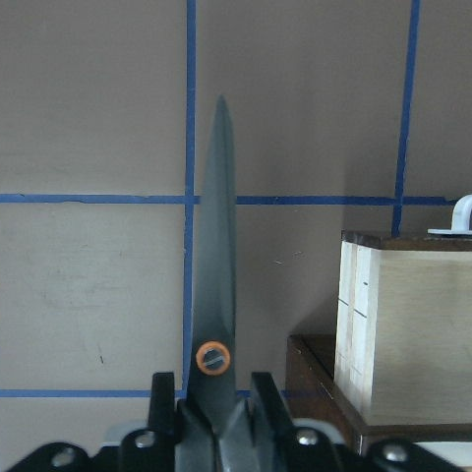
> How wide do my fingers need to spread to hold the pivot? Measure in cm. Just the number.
1.1
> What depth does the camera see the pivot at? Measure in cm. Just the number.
14.1
